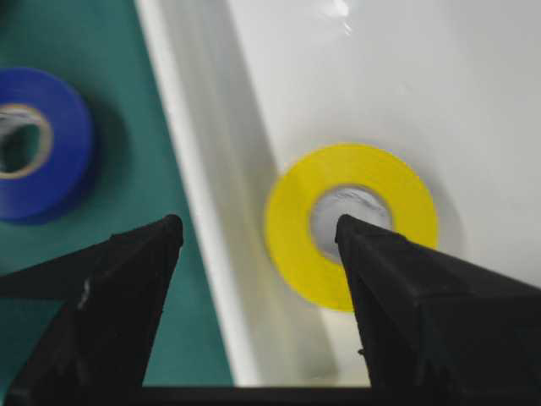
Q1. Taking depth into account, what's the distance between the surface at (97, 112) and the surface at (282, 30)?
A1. 10.3 cm.

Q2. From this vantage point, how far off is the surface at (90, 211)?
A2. 26.6 cm.

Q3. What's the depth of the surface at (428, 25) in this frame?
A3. 27.7 cm.

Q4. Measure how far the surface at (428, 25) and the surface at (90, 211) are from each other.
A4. 19.2 cm.

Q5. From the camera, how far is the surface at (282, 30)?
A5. 28.0 cm.

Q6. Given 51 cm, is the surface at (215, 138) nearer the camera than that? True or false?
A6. True.

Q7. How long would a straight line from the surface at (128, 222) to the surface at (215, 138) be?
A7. 6.0 cm.

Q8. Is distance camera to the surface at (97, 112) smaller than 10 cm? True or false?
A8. False.

